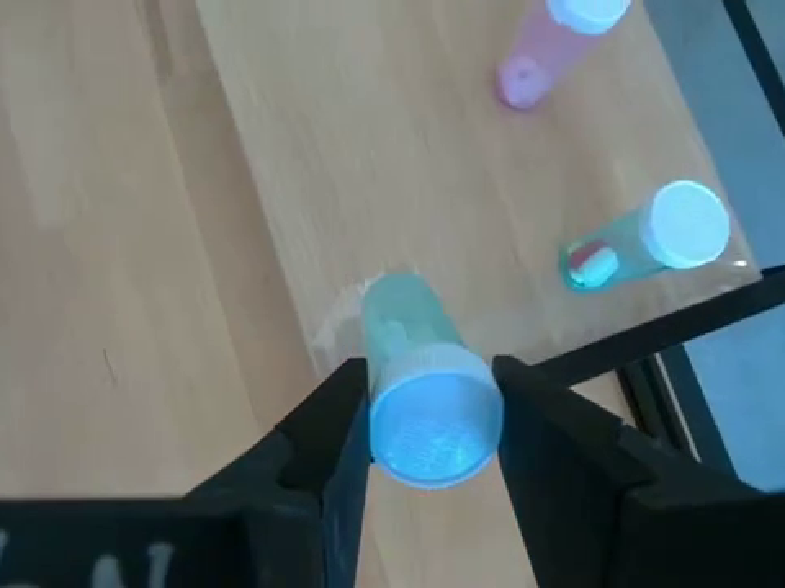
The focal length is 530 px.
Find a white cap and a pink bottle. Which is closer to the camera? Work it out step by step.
White cap: at (437, 405), depth ≈ 9.3 cm
Pink bottle: at (565, 25), depth ≈ 17.6 cm
Compare the depths: 9.3 < 17.6
Closer to the camera: white cap
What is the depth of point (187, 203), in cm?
34.7
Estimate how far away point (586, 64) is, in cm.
23.7
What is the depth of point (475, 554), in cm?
33.9
